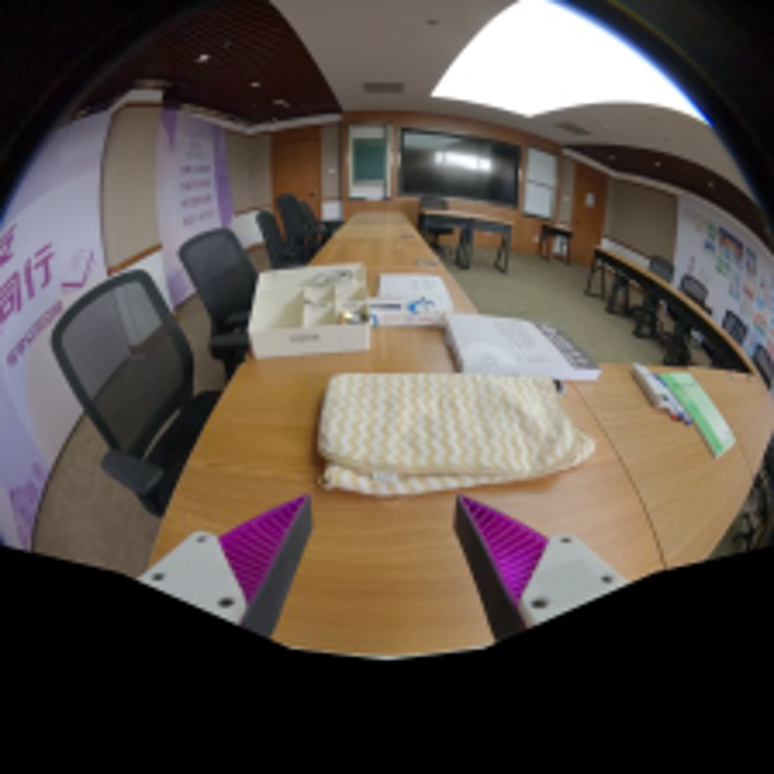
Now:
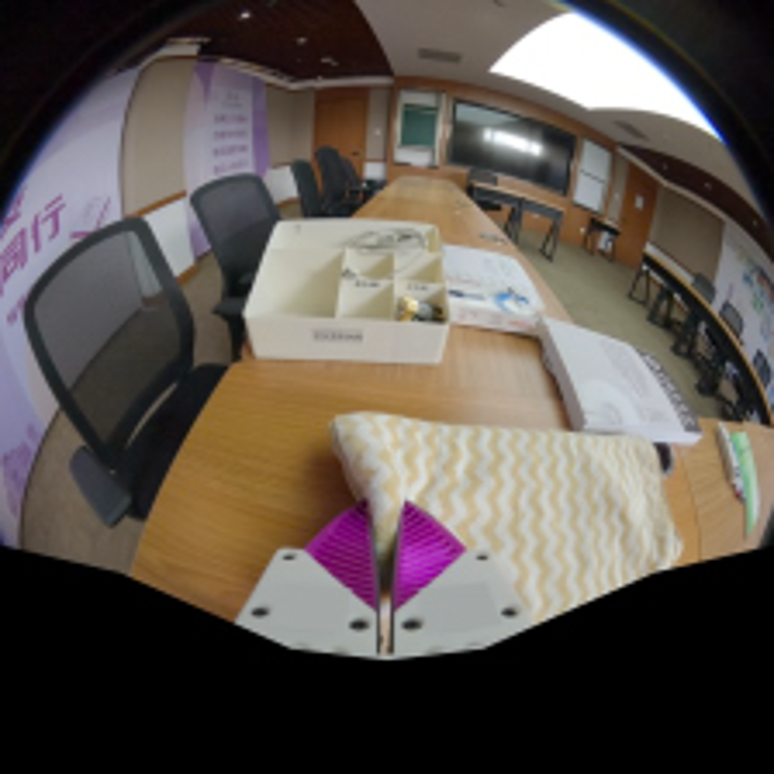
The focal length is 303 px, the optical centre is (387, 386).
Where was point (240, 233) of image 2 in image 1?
[220, 281]
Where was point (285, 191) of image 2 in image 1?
[251, 237]
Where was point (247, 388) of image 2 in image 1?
[252, 374]
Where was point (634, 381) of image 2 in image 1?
[519, 342]
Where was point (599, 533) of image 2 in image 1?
[469, 418]
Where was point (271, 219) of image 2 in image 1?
[243, 264]
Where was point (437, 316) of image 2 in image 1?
[363, 320]
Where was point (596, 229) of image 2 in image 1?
[549, 235]
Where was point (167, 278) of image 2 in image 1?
[167, 317]
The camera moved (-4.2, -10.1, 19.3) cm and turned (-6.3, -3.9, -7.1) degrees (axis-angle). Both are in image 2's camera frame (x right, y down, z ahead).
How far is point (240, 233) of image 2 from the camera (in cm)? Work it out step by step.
Match in image 1: (220, 281)
Lens distortion: too large to triangulate
Depth by eye: about 91.3 cm
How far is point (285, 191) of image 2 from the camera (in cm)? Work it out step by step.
Match in image 1: (251, 237)
Lens distortion: too large to triangulate
Depth by eye: about 412.8 cm
